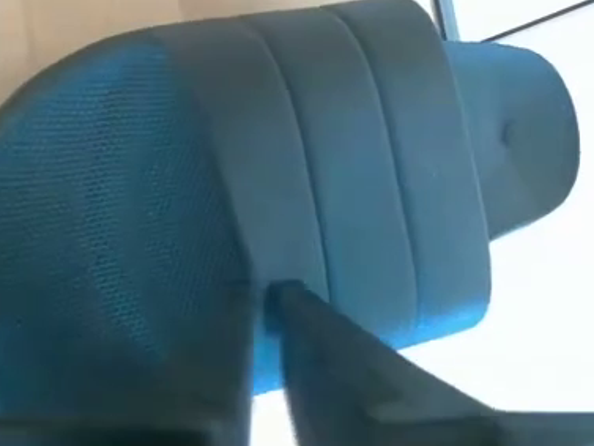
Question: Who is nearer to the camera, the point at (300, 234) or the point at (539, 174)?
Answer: the point at (300, 234)

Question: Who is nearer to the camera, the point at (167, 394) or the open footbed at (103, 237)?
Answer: the point at (167, 394)

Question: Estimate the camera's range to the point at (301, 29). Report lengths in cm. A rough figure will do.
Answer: 12 centimetres

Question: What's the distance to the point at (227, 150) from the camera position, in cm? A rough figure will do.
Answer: 11 centimetres

